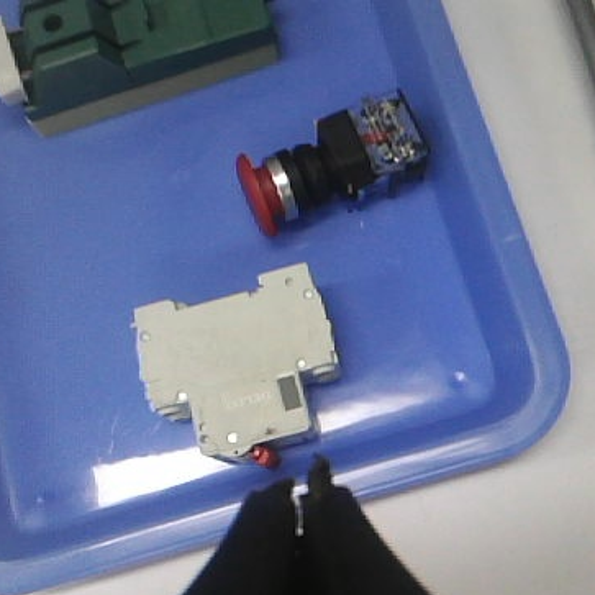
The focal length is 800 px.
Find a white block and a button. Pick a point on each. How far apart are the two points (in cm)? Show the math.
White block: at (238, 366), depth ≈ 31.6 cm
Button: at (327, 161), depth ≈ 33.5 cm
Offset across the image ≈ 9.2 cm
Depth offset = 33.5 − 31.6 = 1.9 cm
Straight-line distance = √(offset across the image² + depth offset²) = √(9.2² + 1.9²) = 9.4 cm
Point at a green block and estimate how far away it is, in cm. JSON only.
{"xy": [140, 49], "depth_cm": 35.1}
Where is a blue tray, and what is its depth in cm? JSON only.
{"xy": [490, 264], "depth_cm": 33.0}
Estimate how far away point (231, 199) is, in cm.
36.6
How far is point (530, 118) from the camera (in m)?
0.37
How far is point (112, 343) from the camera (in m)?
0.36
